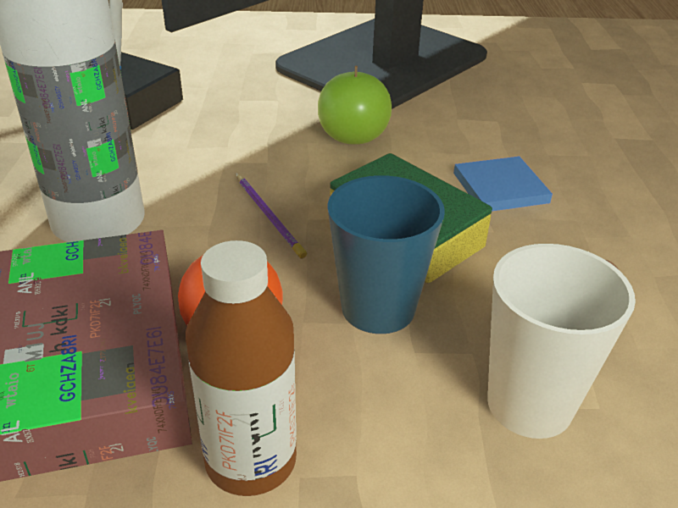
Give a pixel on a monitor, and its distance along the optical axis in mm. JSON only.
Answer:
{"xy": [353, 46], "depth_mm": 877}

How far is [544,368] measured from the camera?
39.5 cm

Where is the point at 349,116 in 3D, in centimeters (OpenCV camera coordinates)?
(1.0, -12.6, 67.1)

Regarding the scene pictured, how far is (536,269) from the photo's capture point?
436 millimetres

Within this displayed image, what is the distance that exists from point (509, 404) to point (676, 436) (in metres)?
0.108

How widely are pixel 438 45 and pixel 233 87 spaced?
0.854ft

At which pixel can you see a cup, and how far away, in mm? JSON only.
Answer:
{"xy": [541, 354], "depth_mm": 388}

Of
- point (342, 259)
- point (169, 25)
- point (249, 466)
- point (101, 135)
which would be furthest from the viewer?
point (169, 25)

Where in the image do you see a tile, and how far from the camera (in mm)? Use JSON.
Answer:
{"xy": [502, 183], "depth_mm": 646}

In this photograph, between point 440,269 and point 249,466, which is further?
point 440,269

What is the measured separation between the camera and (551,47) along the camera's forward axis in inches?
36.01

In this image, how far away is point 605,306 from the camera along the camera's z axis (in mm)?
421

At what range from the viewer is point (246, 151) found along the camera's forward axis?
698 mm

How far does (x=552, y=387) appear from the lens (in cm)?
40.4

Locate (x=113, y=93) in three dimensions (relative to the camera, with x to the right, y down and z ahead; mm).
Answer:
(-162, -116, 527)

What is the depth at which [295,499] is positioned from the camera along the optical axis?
15.92 inches

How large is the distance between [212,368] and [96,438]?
4.28 inches

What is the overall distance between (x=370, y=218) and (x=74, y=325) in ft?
0.685

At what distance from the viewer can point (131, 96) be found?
2.319 feet

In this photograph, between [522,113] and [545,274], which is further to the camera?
[522,113]

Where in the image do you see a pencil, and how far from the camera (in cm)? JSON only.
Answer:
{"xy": [273, 218], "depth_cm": 60.3}
